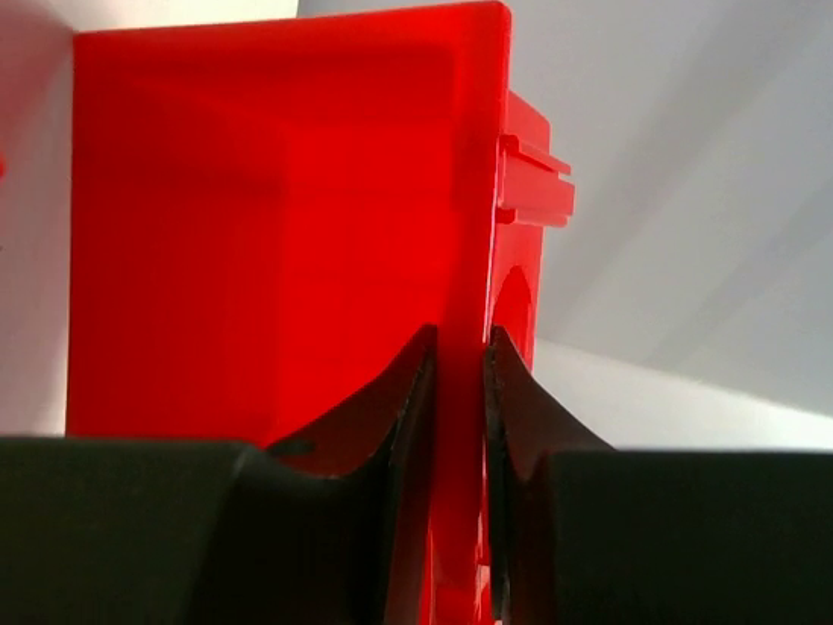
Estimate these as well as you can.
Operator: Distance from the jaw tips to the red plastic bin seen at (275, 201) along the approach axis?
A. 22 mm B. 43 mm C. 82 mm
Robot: B.
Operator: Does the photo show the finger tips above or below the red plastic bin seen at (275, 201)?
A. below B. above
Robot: A.
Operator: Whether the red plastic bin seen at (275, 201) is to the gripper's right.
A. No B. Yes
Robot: A.
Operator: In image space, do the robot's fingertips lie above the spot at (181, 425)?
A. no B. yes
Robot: B.
